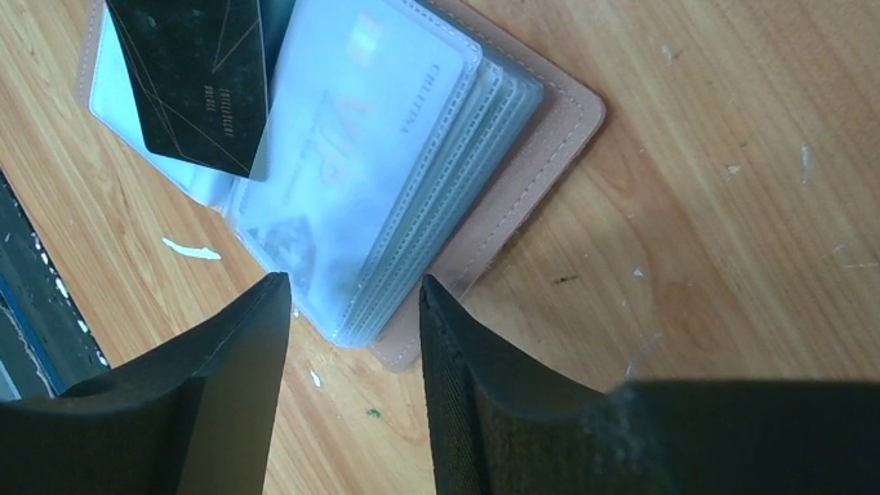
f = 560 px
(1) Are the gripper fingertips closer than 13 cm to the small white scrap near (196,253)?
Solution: yes
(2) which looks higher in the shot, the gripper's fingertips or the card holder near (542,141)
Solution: the card holder near (542,141)
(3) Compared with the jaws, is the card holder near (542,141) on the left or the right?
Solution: right
